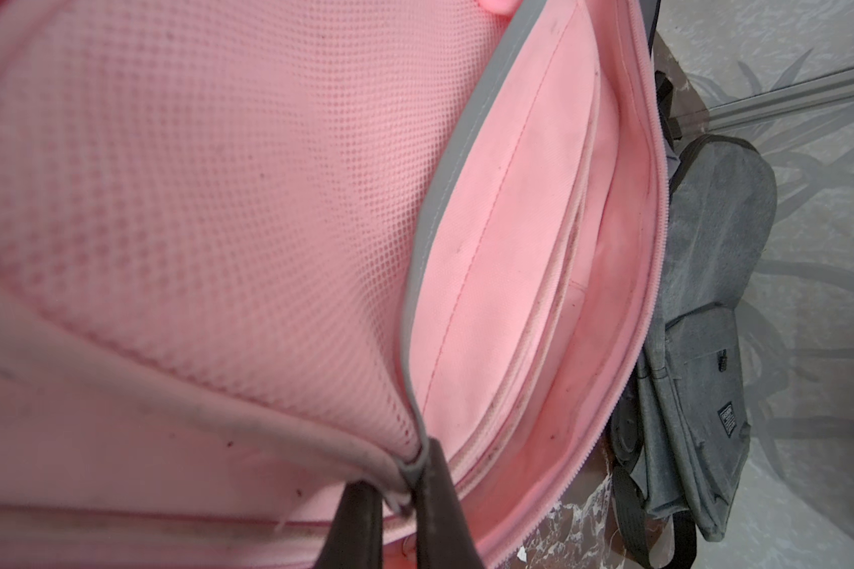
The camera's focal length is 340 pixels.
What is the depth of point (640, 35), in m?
0.155
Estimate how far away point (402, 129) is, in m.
0.093
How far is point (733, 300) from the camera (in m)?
0.520
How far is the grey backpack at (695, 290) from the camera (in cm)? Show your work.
Actual size ≈ 41.2 cm
Edge pixels: (670, 515), (713, 135)
Apparent size = √((713 - 670)² + (515 - 135)²) = 382 px
Depth = focal length · actual size / apparent size = 340 · 41.2 / 382 = 36.7 cm
